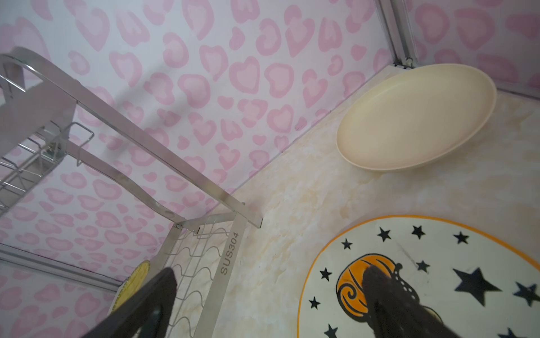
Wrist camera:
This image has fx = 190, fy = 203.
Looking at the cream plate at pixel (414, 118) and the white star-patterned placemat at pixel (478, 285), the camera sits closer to the white star-patterned placemat.
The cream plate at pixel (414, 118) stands 26 millimeters high.
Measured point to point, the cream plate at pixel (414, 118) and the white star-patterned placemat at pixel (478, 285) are 225 millimeters apart.
